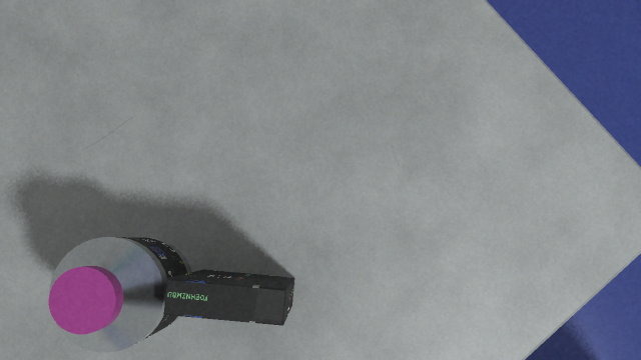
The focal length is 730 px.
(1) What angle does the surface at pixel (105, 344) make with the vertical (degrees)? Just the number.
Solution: 33
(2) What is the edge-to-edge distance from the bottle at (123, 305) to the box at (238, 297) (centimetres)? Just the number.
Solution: 0.5
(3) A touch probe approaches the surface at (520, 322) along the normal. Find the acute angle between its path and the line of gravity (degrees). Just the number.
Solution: 0
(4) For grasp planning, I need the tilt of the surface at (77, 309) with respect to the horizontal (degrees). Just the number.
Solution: 0
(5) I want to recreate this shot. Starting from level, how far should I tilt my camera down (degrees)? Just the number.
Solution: 85
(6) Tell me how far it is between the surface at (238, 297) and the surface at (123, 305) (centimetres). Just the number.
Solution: 5.4
